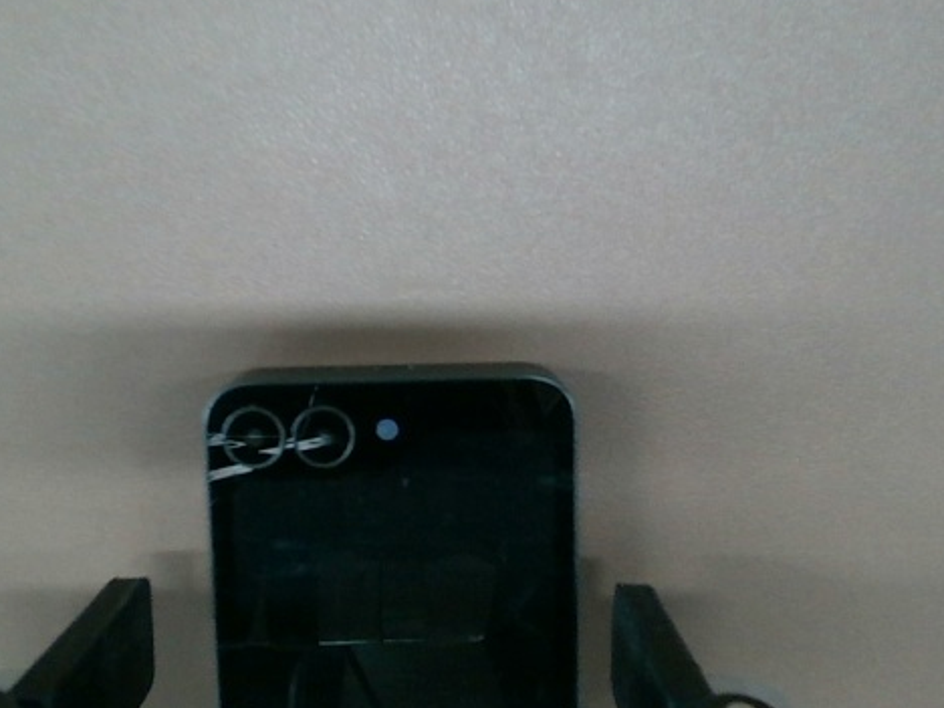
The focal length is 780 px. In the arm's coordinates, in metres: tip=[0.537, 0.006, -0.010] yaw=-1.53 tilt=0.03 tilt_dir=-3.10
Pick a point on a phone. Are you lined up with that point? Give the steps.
Phone: at (394, 503)
Spot straight below the gripper: (384, 600)
Gap right in the image ≈ 0.004 m
Gap up in the image ≈ 0.027 m
Image right, in the arm's axes = (cos(yaw), sin(yaw)) = (cos(-1.53), sin(-1.53)) = (0.041, -0.999)
Image up, in the arm's axes = (-sin(yaw), cos(yaw)) = (0.999, 0.041)
Move = gap right · image right + gap up · image up = 0.004 · (0.041, -0.999) + 0.027 · (0.999, 0.041) = (0.027, -0.003) m
Goal = tip + move = (0.537, 0.006) + (0.027, -0.003) = (0.564, 0.003) m
Length of the move = √(0.027² + (-0.003)²) = 0.027 m
Lined up (within 0.02 m)? 0.027 ≥ 0.02, so no
